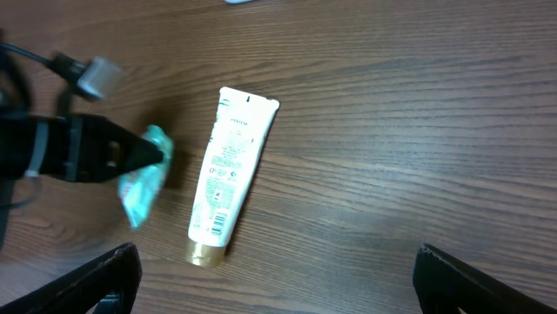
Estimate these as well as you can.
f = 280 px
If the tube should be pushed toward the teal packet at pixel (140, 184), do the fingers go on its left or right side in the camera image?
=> right
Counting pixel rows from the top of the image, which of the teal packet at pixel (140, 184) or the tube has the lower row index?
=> the tube
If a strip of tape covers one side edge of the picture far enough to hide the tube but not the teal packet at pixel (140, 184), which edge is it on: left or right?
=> right
